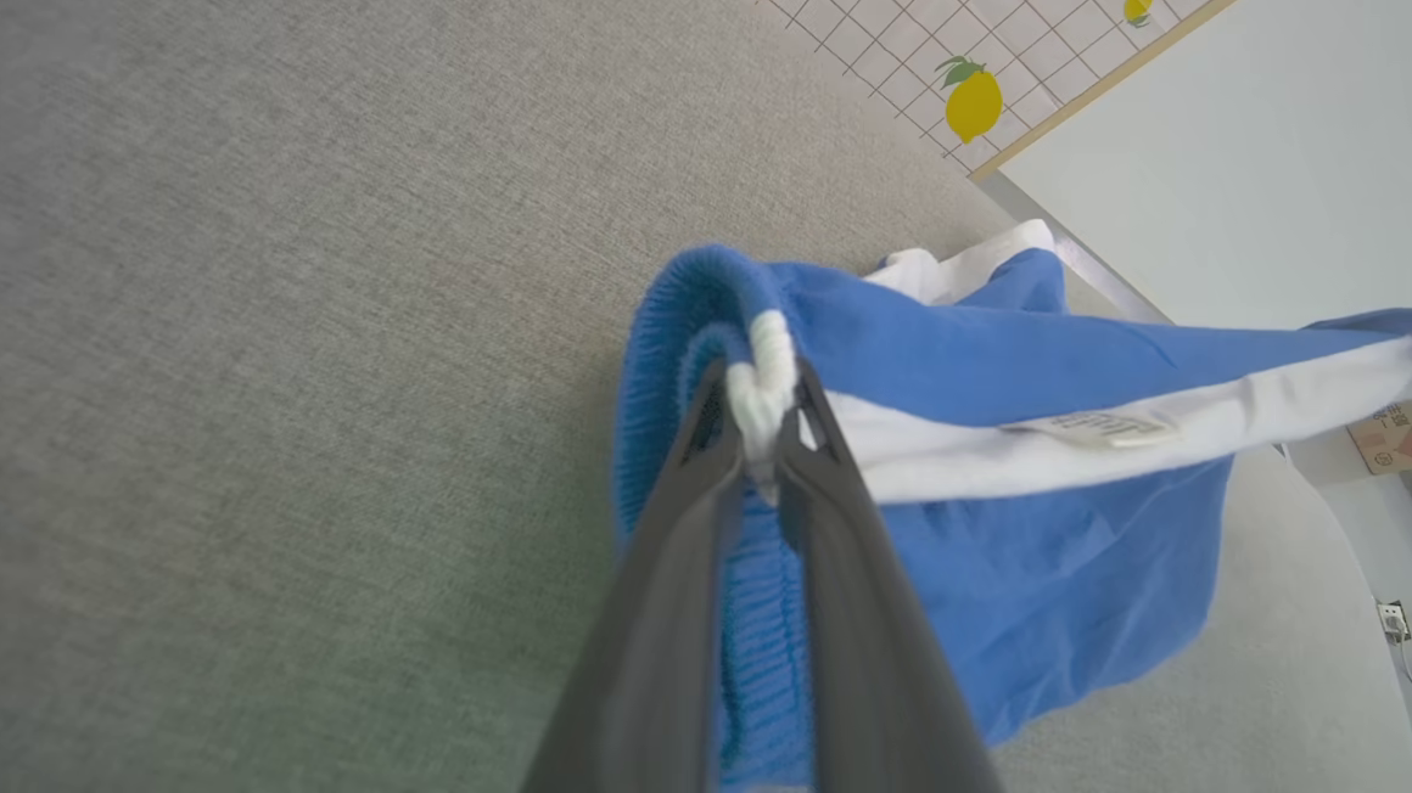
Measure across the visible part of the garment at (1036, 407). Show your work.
Physical size ≈ 18.4 cm
Endpoints: (1023, 226), (1059, 706)
Apparent size = √((1059 - 1023)² + (706 - 226)²) = 481 px
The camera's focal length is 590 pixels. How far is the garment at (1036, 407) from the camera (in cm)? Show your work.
Distance from the camera = focal length × physical size / apparent size = 590 × 18.4 / 481 = 22.6 cm
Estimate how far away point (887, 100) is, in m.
0.811
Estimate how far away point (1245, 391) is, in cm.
16.8
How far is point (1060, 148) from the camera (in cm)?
98.3
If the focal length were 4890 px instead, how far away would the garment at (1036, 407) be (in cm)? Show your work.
Distance from the camera = focal length × physical size / apparent size = 4890 × 18.4 / 481 = 187.1 cm
